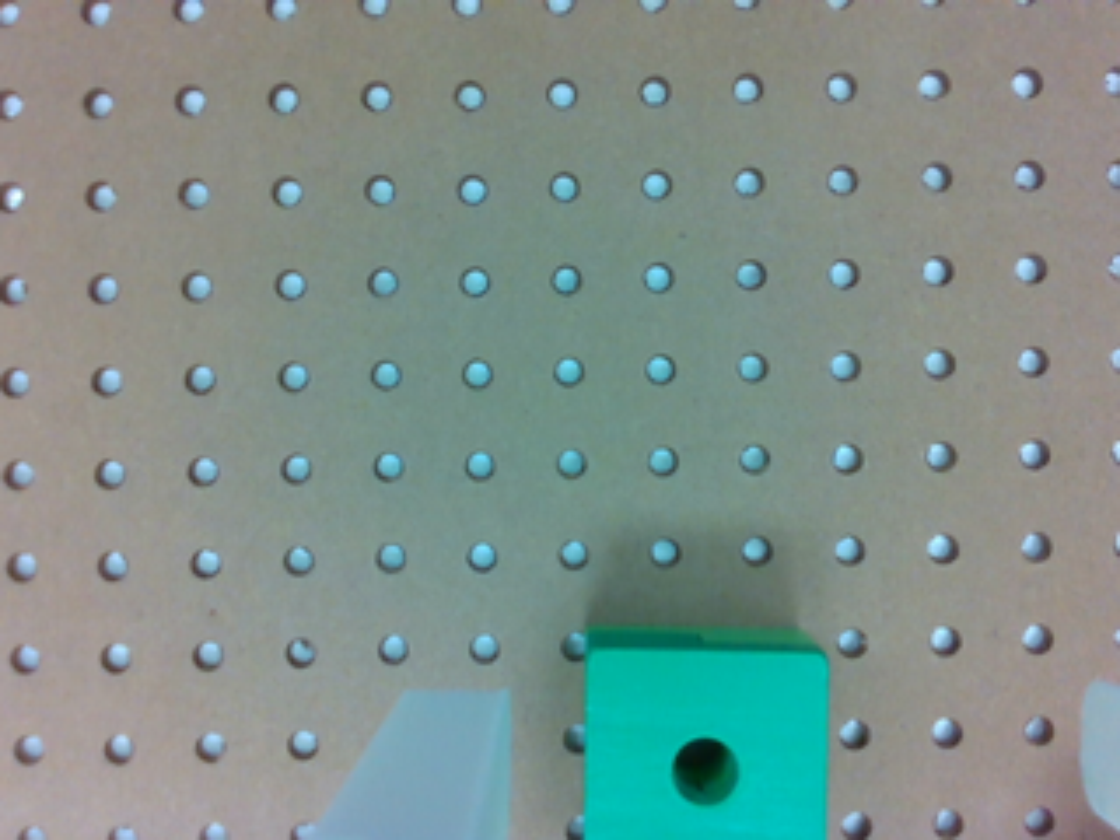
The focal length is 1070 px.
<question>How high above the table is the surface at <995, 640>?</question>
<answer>0.0 inches.</answer>
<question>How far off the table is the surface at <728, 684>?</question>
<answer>1.2 inches.</answer>
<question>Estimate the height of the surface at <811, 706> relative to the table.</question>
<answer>1.2 inches.</answer>
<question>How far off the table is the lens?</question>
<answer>11.8 inches.</answer>
